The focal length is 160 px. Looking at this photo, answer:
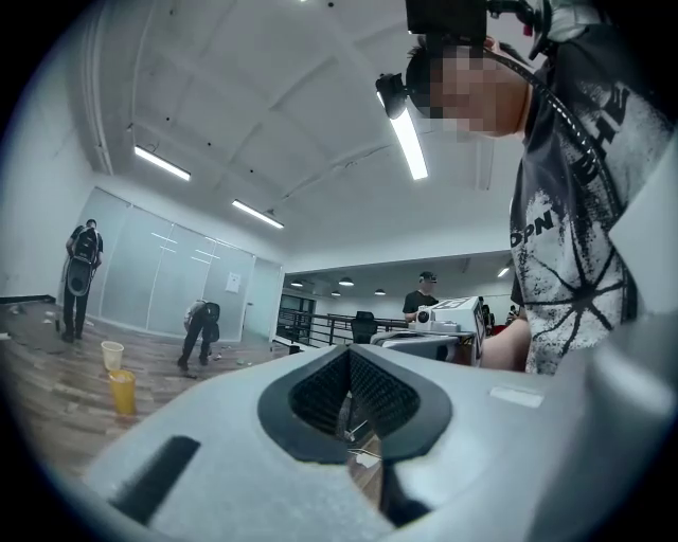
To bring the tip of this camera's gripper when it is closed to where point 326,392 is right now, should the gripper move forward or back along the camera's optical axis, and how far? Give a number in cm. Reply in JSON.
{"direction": "back", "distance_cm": 2.8}

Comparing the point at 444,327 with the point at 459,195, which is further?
the point at 459,195

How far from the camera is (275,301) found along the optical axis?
4.137 meters

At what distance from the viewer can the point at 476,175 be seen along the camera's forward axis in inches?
75.88

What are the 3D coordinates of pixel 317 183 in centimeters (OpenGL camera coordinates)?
(-45.3, 169.4, -293.3)

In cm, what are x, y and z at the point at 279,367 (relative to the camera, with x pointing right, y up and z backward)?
(-3.3, -5.4, -7.5)

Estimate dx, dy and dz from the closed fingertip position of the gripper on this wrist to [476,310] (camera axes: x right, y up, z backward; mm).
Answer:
(223, -18, -110)

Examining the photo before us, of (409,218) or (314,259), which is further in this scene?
(314,259)

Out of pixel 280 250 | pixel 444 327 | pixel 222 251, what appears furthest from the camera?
pixel 280 250

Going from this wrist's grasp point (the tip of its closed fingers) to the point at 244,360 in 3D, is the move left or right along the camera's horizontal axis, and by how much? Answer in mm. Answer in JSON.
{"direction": "left", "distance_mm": 1658}

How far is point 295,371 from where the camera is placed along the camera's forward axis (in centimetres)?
7.4

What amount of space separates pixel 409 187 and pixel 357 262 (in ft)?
5.772

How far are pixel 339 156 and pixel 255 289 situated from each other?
3.520 m

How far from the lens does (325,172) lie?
2.724 metres

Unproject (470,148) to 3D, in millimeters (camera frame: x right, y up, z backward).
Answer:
(1908, 1762, -1605)

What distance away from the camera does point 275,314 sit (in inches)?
158.93

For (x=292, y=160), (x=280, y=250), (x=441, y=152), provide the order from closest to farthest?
(x=441, y=152) → (x=292, y=160) → (x=280, y=250)

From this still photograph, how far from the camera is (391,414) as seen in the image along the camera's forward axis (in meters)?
0.065

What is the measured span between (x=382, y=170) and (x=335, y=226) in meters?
1.718

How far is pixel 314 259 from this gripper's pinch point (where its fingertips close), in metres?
3.863

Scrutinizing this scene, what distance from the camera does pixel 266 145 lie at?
222.8 centimetres

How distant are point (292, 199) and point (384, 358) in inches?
152.21

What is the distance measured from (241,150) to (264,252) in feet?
8.114

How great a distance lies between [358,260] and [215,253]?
319.1cm

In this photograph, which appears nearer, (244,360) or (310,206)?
(244,360)

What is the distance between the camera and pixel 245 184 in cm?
305.7

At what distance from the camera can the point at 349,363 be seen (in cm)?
10.3
